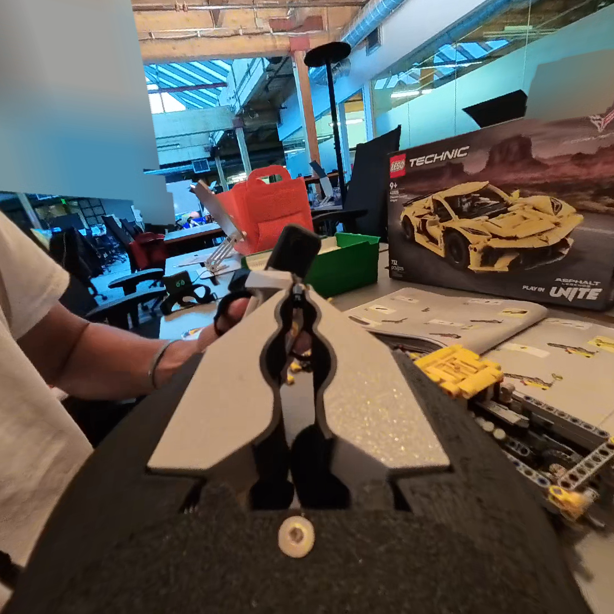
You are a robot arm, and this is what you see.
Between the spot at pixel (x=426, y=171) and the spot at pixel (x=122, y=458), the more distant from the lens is the spot at pixel (x=426, y=171).
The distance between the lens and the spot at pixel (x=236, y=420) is 0.072 m.
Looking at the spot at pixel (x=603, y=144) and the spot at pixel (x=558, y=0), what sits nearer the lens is the spot at pixel (x=603, y=144).
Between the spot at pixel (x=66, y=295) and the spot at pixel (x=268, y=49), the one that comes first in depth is the spot at pixel (x=66, y=295).
